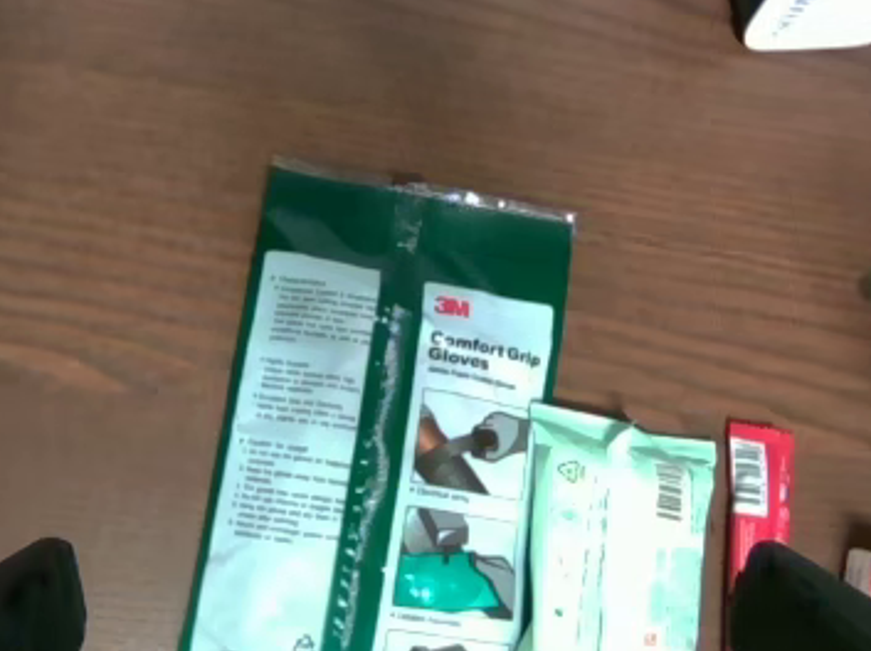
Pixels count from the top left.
side-to-side offset of the red packet near 758,445 from fingertips
Answer in centimeters. Right by 15.9 cm
How far forward must the end effector still travel before its fingertips draw even with the red packet near 758,445, in centimeters? Approx. 22.1 cm
